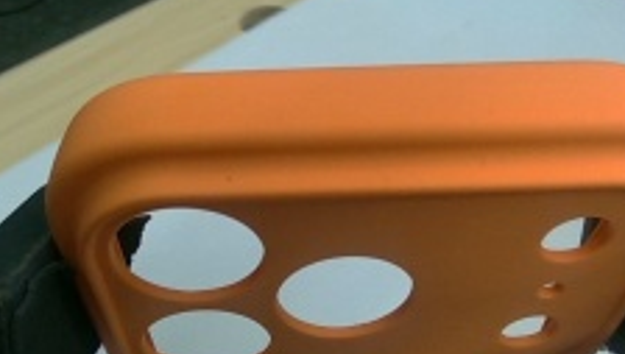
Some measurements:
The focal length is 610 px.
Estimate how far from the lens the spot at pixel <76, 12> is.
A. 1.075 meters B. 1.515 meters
B
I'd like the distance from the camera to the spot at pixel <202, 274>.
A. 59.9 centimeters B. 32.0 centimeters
B
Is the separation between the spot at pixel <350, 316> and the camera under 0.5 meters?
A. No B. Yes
B
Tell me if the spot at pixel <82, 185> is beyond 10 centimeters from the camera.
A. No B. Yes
A
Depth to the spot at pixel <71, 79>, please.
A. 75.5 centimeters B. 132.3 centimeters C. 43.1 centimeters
C
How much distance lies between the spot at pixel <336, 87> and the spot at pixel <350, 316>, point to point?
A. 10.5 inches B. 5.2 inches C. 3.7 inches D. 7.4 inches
A
